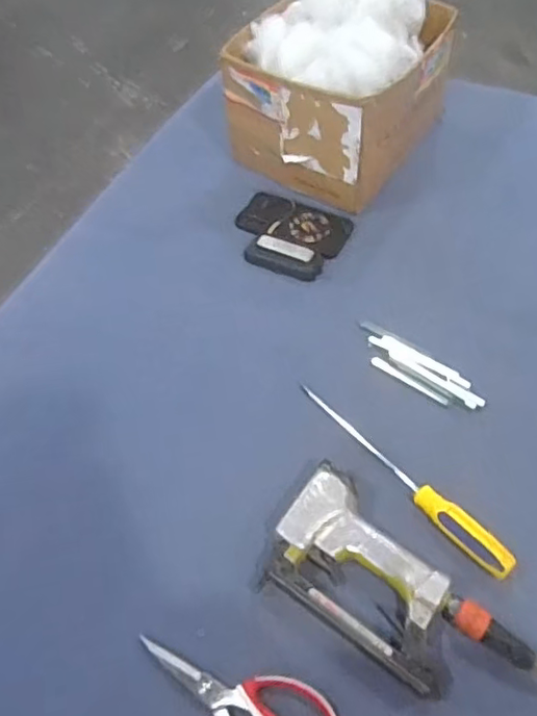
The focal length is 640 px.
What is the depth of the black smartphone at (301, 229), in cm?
93.7
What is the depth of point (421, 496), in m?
0.680
